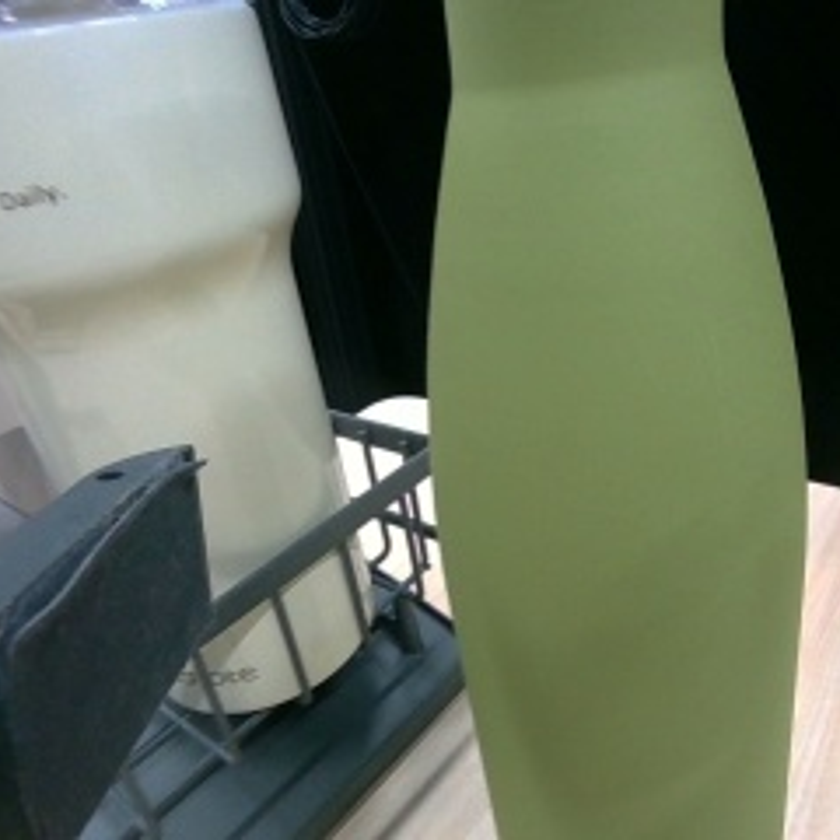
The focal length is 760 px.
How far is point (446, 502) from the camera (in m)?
0.13
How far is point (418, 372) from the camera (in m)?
1.60
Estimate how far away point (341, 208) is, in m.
1.41
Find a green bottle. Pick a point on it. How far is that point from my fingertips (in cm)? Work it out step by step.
Where the fingertips would meet: at (543, 470), depth ≈ 11.4 cm
Green bottle: at (614, 456), depth ≈ 11.1 cm
Ahead = object depth - fingertip depth = 11.1 - 11.4 = -0.3 cm
Right of the fingertips ≈ 1.0 cm
Down from the fingertips ≈ -0.2 cm
Total distance = √(ahead² + right² + down²) = √((-0.3)² + 1.0² + (-0.2)²) = 1.1 cm
